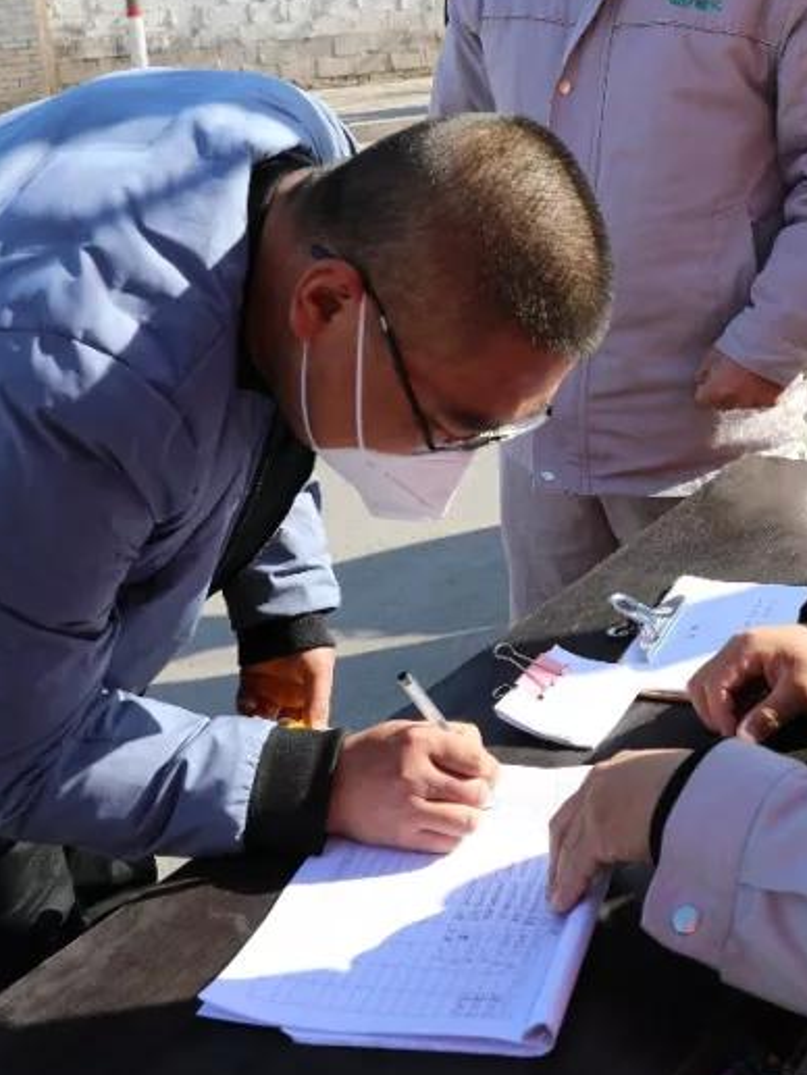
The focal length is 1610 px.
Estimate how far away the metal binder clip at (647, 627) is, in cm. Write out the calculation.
Endpoints: (608, 602), (679, 602)
Real size ≈ 9.1 cm
Size in pixels = 679 - 608 = 71 px
Distance = focal length * real size / size in pixels = 1610 * 9.1 / 71 = 206.4 cm
